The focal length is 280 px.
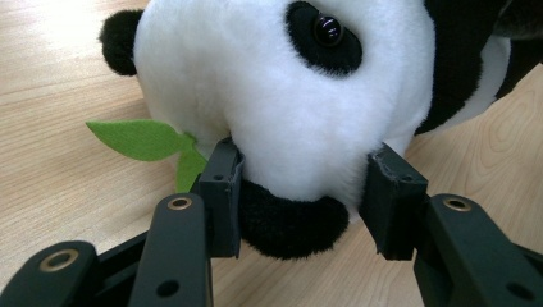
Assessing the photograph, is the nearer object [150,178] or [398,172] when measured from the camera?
[398,172]

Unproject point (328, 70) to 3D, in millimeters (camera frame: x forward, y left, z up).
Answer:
(87, -18, 26)

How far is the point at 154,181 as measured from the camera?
14.3 centimetres

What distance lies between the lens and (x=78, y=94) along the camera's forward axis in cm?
15.5

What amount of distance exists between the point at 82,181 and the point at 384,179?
0.134 metres

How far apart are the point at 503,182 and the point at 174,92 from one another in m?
0.267

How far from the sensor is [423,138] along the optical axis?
0.748 feet

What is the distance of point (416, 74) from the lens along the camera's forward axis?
0.326 feet

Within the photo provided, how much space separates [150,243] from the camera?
5.8 centimetres

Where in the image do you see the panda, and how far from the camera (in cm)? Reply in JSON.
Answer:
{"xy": [288, 96], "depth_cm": 9.0}

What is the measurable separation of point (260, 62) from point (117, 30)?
61mm

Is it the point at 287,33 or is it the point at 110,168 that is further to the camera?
the point at 110,168

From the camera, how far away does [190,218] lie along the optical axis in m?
0.066

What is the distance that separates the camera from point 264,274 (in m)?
0.135

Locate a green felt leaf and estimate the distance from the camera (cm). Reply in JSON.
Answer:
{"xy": [145, 142], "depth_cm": 10.9}

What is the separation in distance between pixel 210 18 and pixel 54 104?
0.113 meters

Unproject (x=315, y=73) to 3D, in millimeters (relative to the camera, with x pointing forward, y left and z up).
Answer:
(88, -14, 25)

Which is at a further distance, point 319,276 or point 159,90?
point 319,276

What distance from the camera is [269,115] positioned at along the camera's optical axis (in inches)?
3.23
